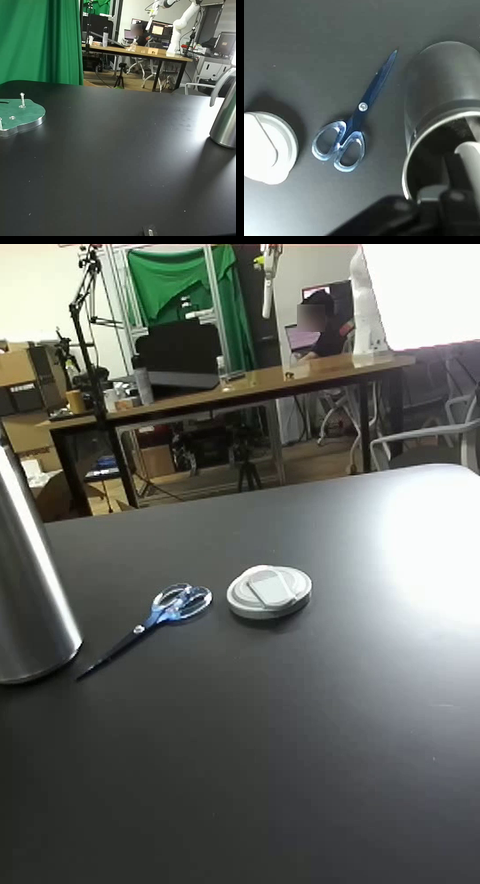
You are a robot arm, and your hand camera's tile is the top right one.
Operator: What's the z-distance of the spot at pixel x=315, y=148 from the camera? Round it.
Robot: Around 49 centimeters.
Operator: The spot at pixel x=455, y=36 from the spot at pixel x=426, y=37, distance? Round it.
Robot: Around 3 centimeters.
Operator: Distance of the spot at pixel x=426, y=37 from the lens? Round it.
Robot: Around 44 centimeters.
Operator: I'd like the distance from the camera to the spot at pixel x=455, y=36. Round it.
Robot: Around 44 centimeters.
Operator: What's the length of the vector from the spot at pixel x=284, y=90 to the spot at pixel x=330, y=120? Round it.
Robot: Around 6 centimeters.
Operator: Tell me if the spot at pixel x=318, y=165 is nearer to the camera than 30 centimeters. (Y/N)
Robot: N.
